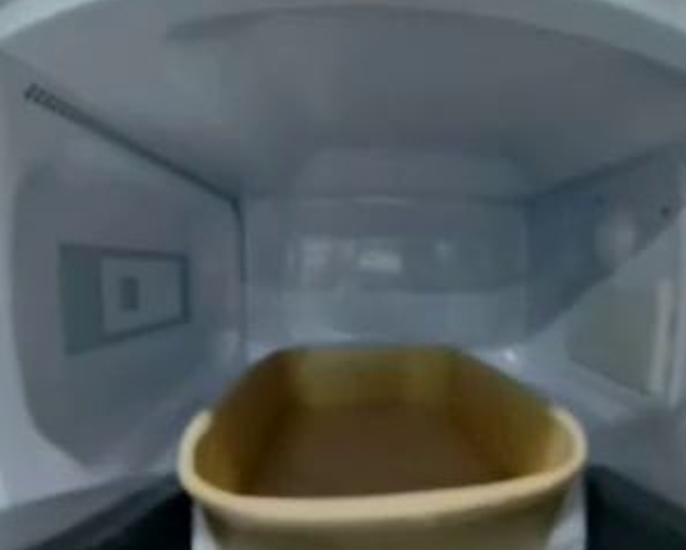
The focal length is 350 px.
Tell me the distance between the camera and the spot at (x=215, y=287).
30.1 cm
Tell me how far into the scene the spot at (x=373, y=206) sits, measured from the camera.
32.3 cm
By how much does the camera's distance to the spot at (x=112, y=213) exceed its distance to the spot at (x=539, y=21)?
9.4 cm
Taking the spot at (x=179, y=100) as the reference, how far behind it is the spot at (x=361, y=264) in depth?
19.7 cm
